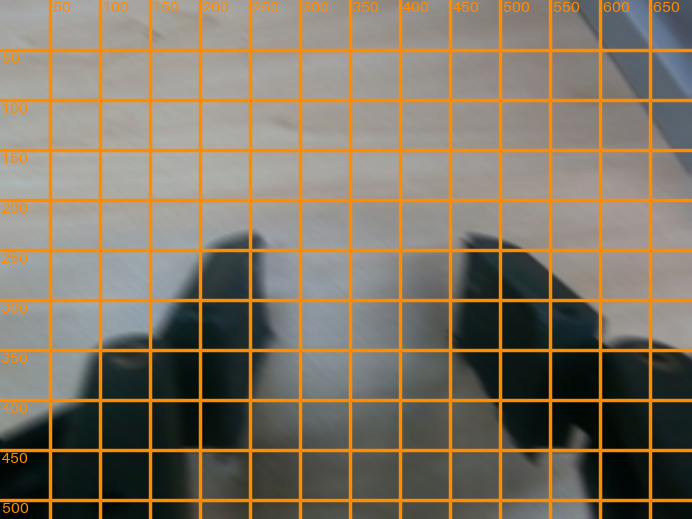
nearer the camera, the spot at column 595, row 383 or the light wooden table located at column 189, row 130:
The spot at column 595, row 383.
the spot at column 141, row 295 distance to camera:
111 mm.
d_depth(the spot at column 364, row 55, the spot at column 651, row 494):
101 mm.
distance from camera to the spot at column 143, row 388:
59 mm.
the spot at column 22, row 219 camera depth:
118 mm.
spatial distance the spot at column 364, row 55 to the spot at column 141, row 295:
103 mm.
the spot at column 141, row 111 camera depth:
138 mm.
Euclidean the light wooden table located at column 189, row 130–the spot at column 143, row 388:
96 mm.
